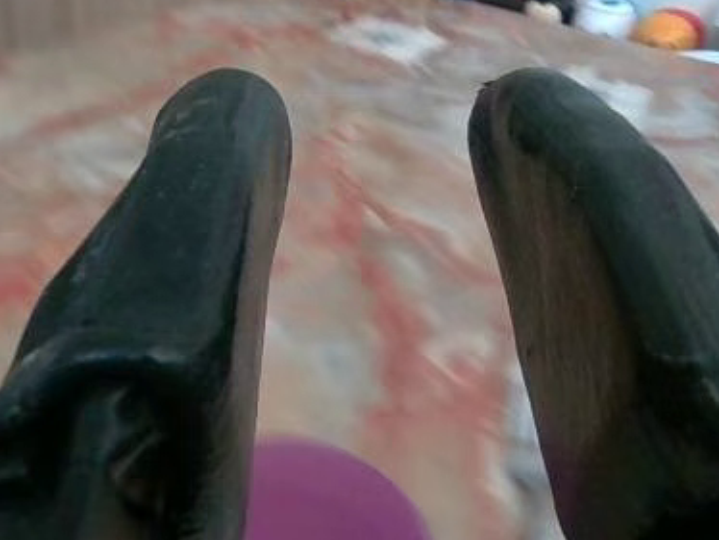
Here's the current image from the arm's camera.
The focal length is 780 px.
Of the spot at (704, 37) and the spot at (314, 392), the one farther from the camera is the spot at (704, 37).
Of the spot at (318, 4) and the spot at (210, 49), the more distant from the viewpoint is the spot at (318, 4).
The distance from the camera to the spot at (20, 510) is 0.06 m.
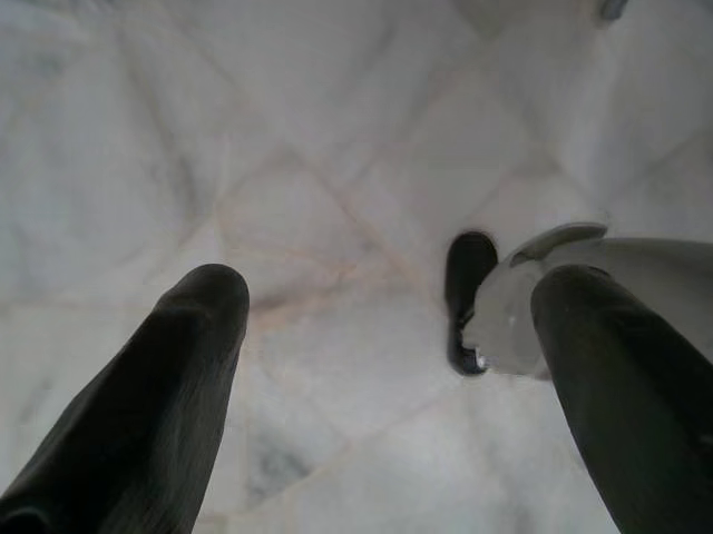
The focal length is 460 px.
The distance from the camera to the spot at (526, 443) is 0.60 m.
